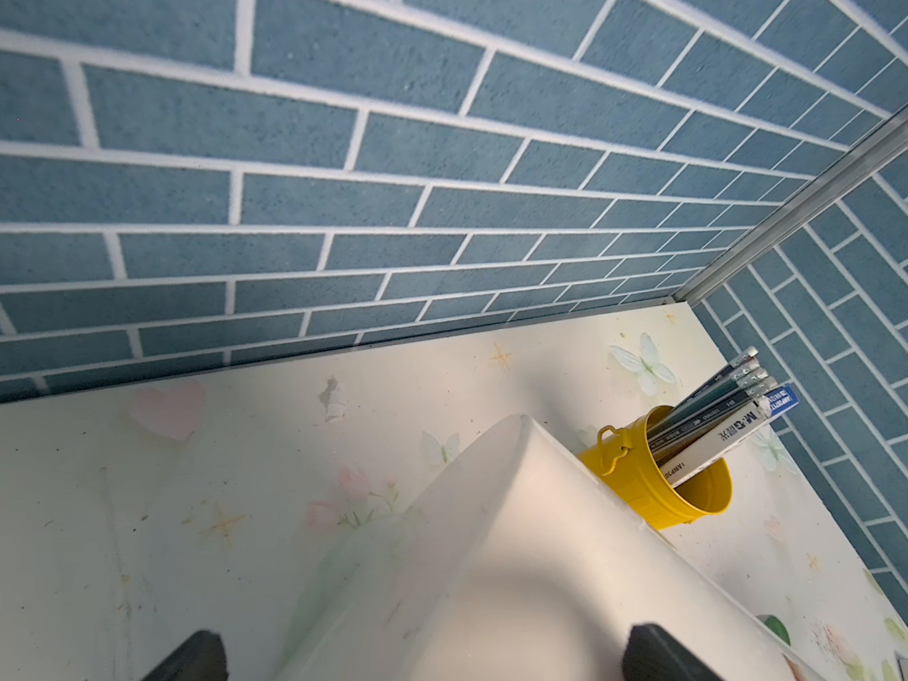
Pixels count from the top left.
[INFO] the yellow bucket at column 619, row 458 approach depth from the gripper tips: 24.7 cm.
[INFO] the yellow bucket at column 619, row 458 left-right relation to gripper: Right.
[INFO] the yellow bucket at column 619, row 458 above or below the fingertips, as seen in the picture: Above.
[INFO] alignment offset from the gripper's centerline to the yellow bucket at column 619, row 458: 17.0 cm right; 13.0 cm down.
